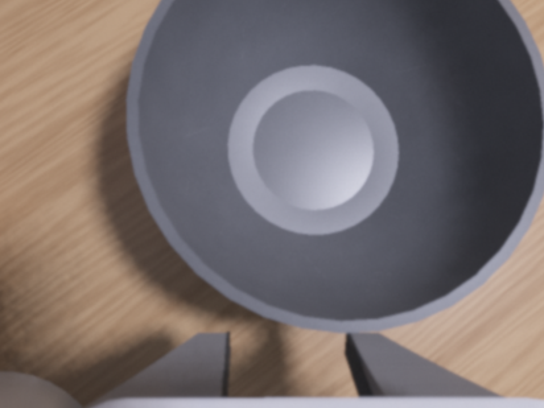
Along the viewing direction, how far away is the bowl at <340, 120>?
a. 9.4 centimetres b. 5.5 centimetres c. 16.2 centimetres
c.

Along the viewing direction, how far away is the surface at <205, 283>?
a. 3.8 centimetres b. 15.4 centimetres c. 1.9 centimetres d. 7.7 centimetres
b.

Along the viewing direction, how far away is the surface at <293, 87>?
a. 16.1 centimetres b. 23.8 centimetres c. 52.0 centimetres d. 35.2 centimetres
a.

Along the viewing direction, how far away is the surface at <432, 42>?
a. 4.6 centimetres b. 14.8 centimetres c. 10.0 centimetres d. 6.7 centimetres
b.

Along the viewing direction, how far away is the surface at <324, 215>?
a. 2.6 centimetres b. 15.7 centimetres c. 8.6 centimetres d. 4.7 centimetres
b.

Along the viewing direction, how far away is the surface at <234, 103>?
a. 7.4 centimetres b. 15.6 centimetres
b.

